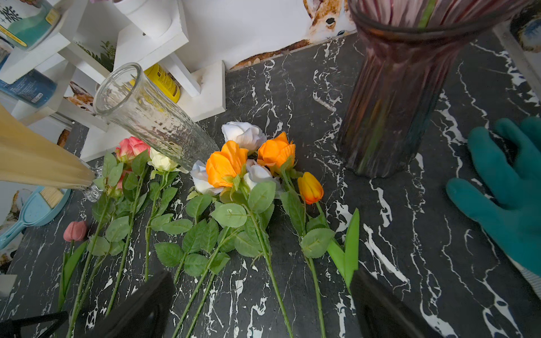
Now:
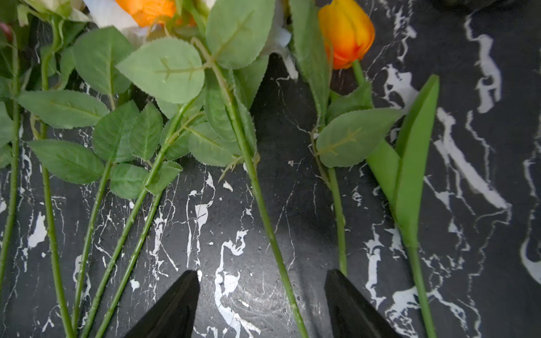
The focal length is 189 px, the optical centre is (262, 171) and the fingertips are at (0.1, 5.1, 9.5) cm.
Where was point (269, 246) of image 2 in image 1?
[280, 308]
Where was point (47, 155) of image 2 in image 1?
[160, 251]
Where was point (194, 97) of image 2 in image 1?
[241, 225]
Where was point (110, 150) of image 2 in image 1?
[188, 246]
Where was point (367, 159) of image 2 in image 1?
[328, 253]
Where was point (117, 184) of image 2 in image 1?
[188, 267]
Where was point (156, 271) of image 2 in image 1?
[209, 328]
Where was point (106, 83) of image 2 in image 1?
[195, 212]
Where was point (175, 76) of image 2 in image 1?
[233, 216]
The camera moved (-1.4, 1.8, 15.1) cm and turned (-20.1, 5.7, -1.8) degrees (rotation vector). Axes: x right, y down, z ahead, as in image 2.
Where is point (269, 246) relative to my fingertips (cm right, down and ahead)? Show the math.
Match in image 1: (280, 308)
Lens distortion: small, but non-square pixels can throw off triangulation
Depth ≈ 16.1 cm
Right of the camera ≈ 0.6 cm
Down from the camera ≈ 6.0 cm
Offset = (right, down, depth) - fingertips = (0.6, 6.0, 16.1) - (0.1, 5.1, 9.5) = (0.5, 0.9, 6.6) cm
Is that point where the fingertips would close? no
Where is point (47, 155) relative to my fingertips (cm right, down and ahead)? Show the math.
Match in image 1: (160, 251)
Lens distortion: small
Without the rotation = (160, 251) rotated by (20.1, -5.7, 1.8) degrees = (142, 179)
Parallax in x = 142 - 47 = 95 px
Pixels from centre = 142 - 262 = -120 px
Depth = (focal length × move right - pixels from centre × move ahead) / parallax = (189 × (-1.4) - (-120) × 15.1) / 95 = (-264.6 - (-1812)) / 95 = 1547.4 / 95 = 16.3 cm
Right of the camera ≈ -18.6 cm
Down from the camera ≈ -1.2 cm
Offset = (right, down, depth) - fingertips = (-18.6, -1.2, 16.3) - (0.1, 5.1, 9.5) = (-18.7, -6.3, 6.8) cm
Is that point where the fingertips would close? no
